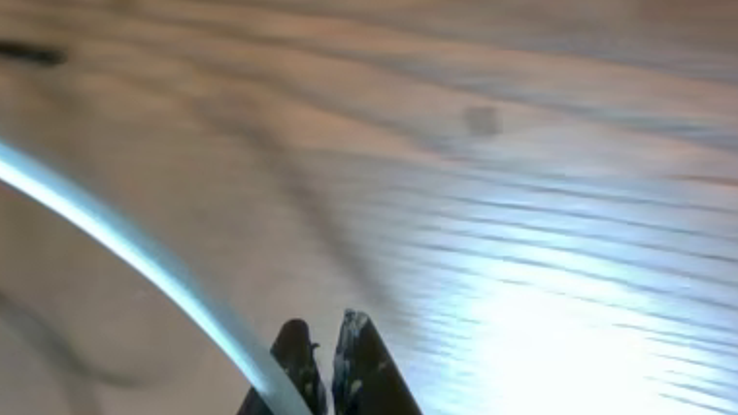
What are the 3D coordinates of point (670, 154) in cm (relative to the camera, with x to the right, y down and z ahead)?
(7.1, -1.3, 15.6)

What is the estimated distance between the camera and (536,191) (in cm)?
17.4

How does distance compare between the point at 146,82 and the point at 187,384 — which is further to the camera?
the point at 187,384

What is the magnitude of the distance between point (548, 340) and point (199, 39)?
148 mm

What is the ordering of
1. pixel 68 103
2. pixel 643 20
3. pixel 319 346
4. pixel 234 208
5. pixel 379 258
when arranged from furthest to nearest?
pixel 68 103
pixel 234 208
pixel 379 258
pixel 643 20
pixel 319 346

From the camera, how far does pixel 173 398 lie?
0.276 m

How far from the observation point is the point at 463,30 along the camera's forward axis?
0.170m

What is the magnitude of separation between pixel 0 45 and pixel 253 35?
14.9 centimetres

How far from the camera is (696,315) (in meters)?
0.165

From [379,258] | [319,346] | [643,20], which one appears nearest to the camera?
[319,346]

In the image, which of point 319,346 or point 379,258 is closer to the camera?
point 319,346

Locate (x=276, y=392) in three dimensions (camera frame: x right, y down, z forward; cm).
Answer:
(-1.0, 2.0, 7.0)

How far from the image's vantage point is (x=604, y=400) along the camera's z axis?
182 mm

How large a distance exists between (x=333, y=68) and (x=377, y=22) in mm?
21

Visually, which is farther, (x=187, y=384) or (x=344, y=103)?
(x=187, y=384)

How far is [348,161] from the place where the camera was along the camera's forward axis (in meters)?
0.199

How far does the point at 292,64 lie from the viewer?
0.652 feet

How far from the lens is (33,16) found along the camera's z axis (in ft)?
0.832

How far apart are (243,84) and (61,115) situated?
10.6 centimetres

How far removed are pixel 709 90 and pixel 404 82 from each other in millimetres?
76

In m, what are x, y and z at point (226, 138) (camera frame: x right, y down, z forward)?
(-0.051, -0.025, 0.221)

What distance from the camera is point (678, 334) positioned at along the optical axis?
16.8 cm
